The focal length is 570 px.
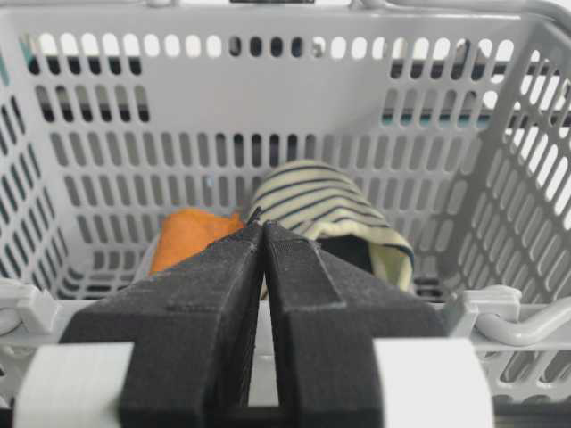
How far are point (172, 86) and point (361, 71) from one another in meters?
0.143

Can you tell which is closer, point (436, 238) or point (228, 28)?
point (228, 28)

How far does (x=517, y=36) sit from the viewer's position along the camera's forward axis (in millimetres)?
402

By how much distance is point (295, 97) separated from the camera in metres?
0.440

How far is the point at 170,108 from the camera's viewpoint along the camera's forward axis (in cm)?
44.3

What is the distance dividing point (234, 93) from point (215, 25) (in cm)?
5.7

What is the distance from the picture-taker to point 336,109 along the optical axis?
1.470ft

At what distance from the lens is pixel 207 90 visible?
43.3 centimetres

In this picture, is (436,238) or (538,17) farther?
(436,238)

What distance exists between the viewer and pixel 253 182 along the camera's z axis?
0.503 meters

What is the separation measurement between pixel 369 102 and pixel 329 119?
0.112 feet

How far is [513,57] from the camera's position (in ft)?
1.389

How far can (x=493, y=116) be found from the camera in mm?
461

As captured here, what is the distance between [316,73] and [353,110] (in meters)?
0.046

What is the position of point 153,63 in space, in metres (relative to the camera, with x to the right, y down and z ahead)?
(-0.090, -0.108, 0.416)

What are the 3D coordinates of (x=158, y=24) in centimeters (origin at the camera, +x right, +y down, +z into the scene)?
(-8.1, -12.9, 39.4)

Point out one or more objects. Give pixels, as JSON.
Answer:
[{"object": "slipper", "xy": [321, 205]}]
